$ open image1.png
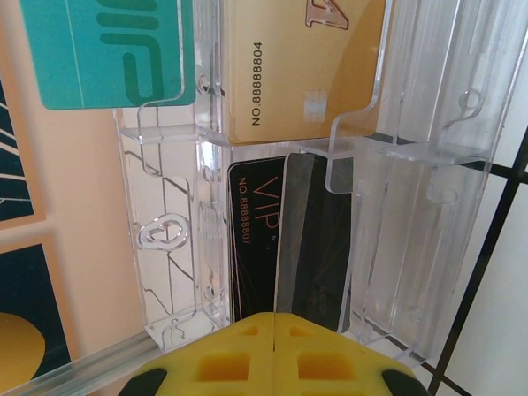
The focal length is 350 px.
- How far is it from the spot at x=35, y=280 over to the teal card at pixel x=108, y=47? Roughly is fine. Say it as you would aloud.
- seventeen inches
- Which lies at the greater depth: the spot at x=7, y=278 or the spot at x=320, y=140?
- the spot at x=7, y=278
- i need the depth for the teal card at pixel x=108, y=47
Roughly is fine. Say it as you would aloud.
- five inches
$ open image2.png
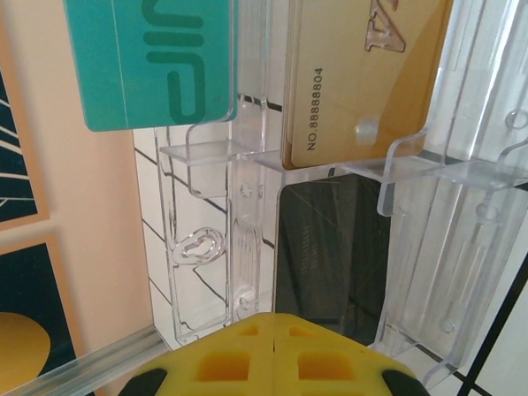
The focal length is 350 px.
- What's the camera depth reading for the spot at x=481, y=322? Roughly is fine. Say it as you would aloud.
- six inches
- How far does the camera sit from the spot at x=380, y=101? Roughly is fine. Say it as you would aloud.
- four inches
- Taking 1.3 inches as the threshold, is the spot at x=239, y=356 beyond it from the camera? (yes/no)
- yes
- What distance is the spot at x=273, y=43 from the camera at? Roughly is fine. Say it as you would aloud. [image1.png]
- four inches
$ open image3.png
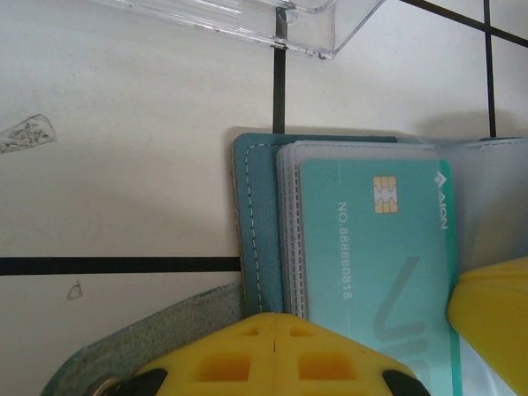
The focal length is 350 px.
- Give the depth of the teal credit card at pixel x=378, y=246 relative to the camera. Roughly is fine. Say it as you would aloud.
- four inches
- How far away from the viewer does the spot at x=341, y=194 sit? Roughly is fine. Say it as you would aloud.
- four inches
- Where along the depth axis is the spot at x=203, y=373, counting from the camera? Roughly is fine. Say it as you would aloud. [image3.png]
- three inches
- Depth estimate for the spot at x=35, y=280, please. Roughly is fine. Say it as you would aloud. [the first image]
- eighteen inches
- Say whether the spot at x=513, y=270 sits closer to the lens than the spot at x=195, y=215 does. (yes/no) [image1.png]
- yes
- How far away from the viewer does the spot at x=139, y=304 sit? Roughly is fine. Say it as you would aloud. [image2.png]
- twenty-two inches
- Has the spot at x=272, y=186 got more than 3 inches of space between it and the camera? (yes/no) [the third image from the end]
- yes
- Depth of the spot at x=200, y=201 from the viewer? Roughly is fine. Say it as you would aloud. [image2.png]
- thirteen inches
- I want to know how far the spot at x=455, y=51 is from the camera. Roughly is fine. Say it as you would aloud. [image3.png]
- six inches
